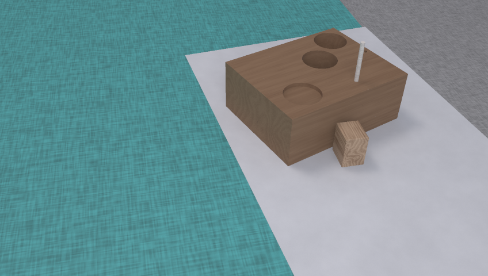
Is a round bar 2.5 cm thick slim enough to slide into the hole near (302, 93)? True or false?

true

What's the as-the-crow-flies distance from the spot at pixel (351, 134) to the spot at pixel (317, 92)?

roughly 6.7 cm

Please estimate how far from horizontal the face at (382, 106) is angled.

roughly 90 deg

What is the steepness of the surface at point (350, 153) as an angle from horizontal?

roughly 90 deg

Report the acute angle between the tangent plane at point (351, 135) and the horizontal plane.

roughly 1 deg

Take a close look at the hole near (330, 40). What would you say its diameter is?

roughly 4.5 cm

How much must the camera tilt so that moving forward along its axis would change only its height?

roughly 51 deg

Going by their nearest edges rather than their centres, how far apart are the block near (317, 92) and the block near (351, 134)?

roughly 0.5 cm

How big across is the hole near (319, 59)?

roughly 4.6 cm

